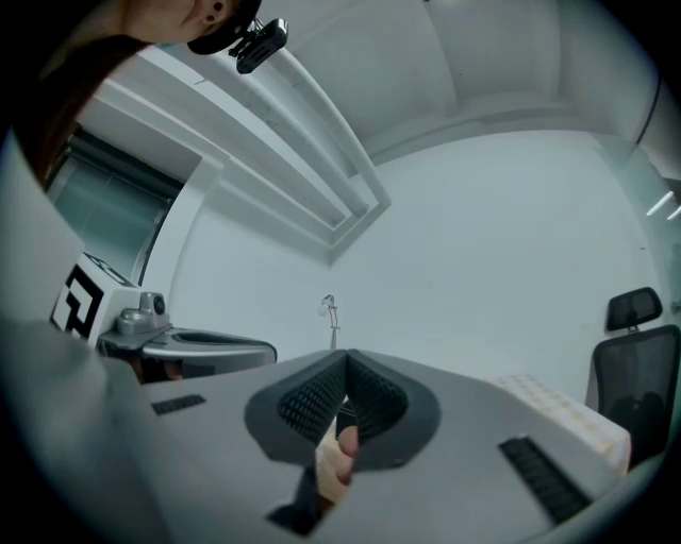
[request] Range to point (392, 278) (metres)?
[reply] About 0.951 meters.
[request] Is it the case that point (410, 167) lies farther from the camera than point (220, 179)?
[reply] Yes.
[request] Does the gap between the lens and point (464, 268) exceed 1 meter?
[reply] No.
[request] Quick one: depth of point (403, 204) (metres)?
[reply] About 1.059 meters.
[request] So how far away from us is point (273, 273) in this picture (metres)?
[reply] About 0.863 meters.
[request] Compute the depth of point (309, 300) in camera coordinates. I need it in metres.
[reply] About 1.041 meters.
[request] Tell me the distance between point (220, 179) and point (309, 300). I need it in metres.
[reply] About 0.886 meters.
